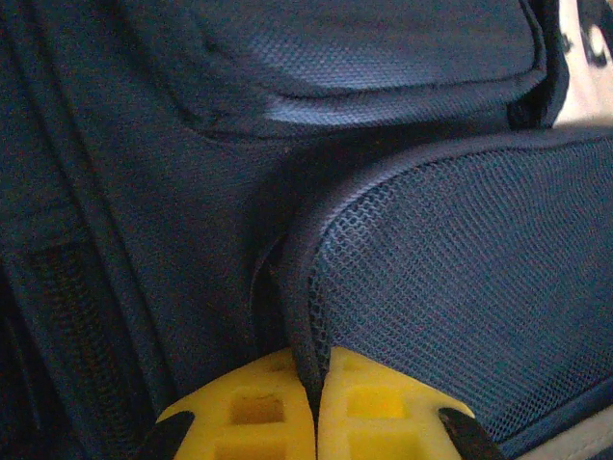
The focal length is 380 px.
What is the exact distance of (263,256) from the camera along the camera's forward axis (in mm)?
92

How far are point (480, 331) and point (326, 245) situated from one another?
62mm

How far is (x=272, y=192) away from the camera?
0.093 m

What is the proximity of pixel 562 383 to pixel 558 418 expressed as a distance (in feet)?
0.040

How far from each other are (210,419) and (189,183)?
0.163ft

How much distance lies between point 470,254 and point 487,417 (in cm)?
5.3

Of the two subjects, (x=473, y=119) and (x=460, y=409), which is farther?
(x=473, y=119)

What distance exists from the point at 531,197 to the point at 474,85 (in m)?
0.037

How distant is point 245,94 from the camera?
7.9 cm

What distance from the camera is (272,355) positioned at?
0.085m

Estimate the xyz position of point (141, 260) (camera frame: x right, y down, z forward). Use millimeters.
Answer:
(-37, 7, 84)

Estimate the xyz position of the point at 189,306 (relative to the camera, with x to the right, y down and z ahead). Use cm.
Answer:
(-2.8, 1.8, 8.9)

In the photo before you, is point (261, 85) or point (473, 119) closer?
point (261, 85)

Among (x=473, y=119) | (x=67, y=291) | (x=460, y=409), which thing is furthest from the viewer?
(x=473, y=119)

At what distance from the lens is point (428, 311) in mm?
100

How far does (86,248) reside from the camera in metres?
0.084

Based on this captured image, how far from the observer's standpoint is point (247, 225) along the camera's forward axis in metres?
0.091

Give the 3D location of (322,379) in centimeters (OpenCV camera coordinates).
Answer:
(0.3, 2.9, 7.4)

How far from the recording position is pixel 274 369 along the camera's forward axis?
79mm

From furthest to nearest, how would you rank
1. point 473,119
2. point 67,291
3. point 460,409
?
point 473,119 → point 67,291 → point 460,409

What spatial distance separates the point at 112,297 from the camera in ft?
0.283

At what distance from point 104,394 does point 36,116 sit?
6.4 cm
